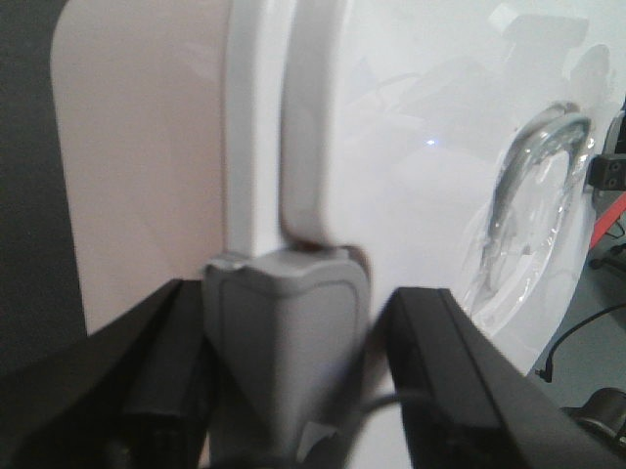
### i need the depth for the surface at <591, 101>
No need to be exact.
about 21 cm

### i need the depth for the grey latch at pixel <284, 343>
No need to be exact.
about 8 cm

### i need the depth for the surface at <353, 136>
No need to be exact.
about 9 cm

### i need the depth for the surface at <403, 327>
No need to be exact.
about 10 cm

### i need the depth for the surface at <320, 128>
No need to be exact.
about 8 cm

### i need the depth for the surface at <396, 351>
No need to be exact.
about 10 cm

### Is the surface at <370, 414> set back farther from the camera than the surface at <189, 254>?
yes

